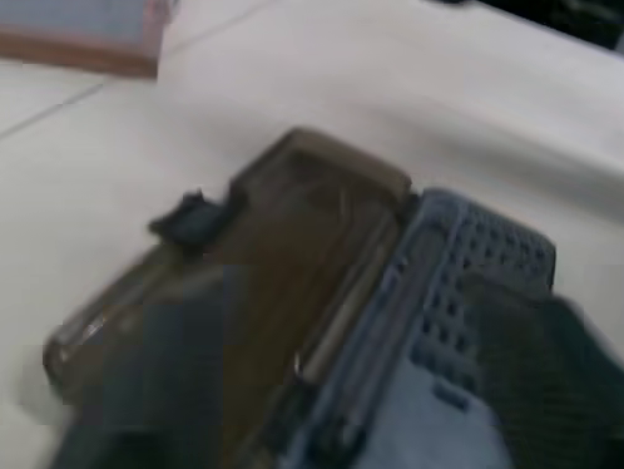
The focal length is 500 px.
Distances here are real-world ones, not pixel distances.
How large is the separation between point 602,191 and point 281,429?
0.332 meters

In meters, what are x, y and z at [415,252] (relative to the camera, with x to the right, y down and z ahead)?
(0.051, 0.009, 0.246)

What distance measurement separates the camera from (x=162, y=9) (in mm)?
394

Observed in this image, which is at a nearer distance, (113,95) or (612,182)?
(113,95)

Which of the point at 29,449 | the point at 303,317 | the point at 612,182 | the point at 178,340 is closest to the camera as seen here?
the point at 178,340

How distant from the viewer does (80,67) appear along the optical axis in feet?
1.057

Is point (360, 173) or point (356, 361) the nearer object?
point (356, 361)

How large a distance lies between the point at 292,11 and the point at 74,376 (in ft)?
1.385

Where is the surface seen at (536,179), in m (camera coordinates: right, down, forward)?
(0.166, -0.040, 0.367)

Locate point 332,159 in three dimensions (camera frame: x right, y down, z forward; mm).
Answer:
(12, -45, 300)

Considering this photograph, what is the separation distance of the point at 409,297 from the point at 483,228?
0.079 metres

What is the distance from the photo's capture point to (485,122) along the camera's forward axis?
41.6cm

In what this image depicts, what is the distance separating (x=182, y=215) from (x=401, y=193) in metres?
0.128

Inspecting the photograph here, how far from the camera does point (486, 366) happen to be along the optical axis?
9.0 cm

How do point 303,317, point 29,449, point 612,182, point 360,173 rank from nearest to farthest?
point 29,449 → point 303,317 → point 360,173 → point 612,182

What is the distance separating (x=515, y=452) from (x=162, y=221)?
0.192 meters

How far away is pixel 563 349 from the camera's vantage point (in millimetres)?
70

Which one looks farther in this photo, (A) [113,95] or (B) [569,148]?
(B) [569,148]

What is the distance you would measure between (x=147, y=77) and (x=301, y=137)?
0.382 ft

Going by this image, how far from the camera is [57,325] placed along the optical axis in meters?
0.190

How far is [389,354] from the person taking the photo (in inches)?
7.84

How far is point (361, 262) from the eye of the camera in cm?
23.9

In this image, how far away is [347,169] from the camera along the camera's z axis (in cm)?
29.7
